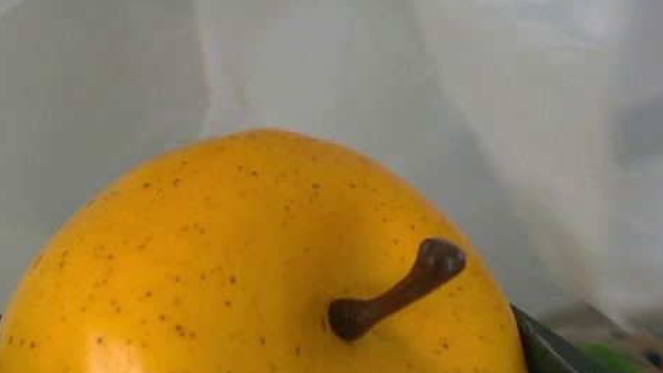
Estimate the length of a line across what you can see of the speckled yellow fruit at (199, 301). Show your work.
Physical size ≈ 7.2 cm
Opposite edges: (10, 301), (506, 301)
Size in the image = 506 - 10 = 496 px
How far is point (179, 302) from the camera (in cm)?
6.5
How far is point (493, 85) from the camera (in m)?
0.257
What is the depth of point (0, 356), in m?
0.073
